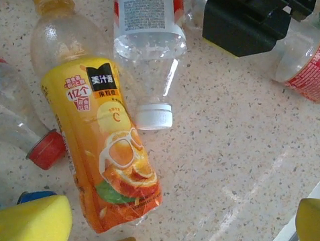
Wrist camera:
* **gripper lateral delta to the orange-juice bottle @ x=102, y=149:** left 5.8 cm
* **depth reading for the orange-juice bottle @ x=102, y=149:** 18.6 cm
